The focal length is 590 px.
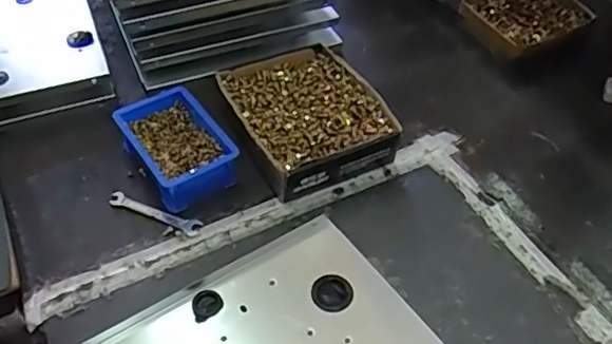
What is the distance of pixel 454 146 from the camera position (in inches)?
31.44

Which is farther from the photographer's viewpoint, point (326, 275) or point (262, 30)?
point (262, 30)

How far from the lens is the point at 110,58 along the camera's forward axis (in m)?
0.90

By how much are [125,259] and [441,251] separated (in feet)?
1.16

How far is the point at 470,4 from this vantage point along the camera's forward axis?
0.98m

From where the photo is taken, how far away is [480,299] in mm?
629

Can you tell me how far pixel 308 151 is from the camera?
746 mm

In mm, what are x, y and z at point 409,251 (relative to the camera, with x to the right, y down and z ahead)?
(118, 90, 672)

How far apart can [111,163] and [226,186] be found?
15.4cm

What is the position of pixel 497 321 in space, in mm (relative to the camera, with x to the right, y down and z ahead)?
(197, 154, 609)

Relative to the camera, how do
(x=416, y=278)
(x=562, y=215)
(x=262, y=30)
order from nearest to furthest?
1. (x=416, y=278)
2. (x=562, y=215)
3. (x=262, y=30)

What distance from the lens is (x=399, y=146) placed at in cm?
78.6

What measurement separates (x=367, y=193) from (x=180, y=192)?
0.23m

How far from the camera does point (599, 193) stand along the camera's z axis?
74.1 cm

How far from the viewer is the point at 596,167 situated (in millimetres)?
776

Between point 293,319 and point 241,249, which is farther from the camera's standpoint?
point 241,249

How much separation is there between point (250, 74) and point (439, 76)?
304mm

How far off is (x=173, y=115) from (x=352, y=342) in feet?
1.21

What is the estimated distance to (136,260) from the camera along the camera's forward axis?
0.65 metres

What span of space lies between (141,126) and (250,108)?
139 millimetres

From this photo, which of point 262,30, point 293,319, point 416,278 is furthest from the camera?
point 262,30

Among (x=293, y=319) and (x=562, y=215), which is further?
(x=562, y=215)

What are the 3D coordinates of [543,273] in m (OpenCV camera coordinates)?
(0.263, 0.113, 0.655)
